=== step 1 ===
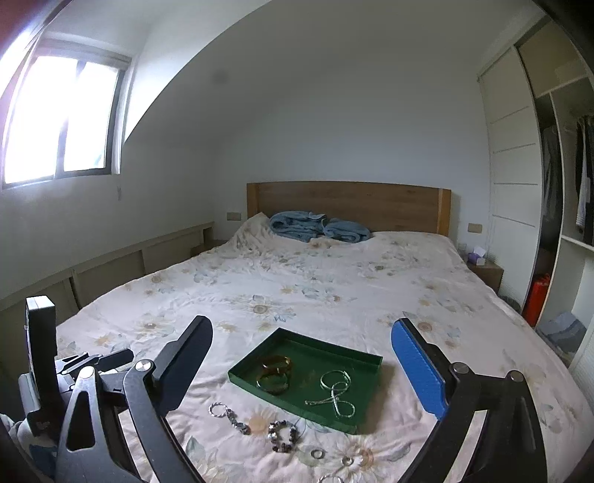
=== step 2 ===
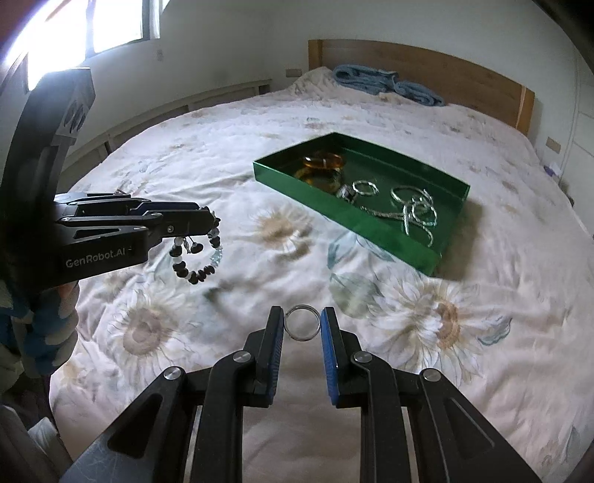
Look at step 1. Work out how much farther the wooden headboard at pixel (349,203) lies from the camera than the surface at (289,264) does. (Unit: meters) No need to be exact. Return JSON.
{"estimate_m": 0.6}
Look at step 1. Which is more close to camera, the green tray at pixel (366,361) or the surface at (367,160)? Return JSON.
{"estimate": "green tray at pixel (366,361)"}
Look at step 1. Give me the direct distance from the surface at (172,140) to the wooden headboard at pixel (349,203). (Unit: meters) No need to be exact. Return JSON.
{"estimate_m": 1.6}
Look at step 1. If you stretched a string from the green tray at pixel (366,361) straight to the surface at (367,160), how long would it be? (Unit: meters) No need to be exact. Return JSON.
{"estimate_m": 1.7}
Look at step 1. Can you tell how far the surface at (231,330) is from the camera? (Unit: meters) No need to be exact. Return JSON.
{"estimate_m": 0.7}
